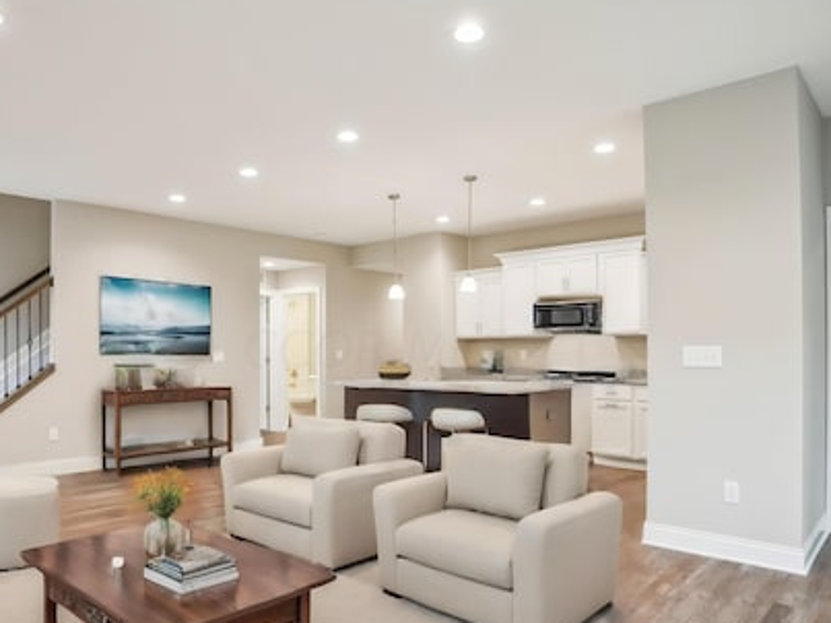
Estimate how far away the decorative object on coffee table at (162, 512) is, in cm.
244.5
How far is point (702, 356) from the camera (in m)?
3.754
